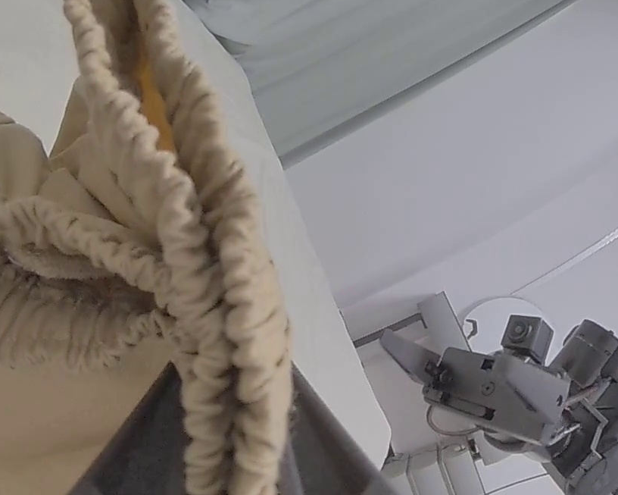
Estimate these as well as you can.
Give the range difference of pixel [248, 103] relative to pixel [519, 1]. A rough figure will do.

-0.4m

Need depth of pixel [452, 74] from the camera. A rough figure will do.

2.1m

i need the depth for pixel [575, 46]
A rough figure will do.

1.9m

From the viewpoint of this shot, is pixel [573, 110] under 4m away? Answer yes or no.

yes

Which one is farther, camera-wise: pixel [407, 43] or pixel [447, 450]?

pixel [447, 450]

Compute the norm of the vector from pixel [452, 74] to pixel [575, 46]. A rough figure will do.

0.8m

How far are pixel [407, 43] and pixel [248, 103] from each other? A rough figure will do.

0.9m

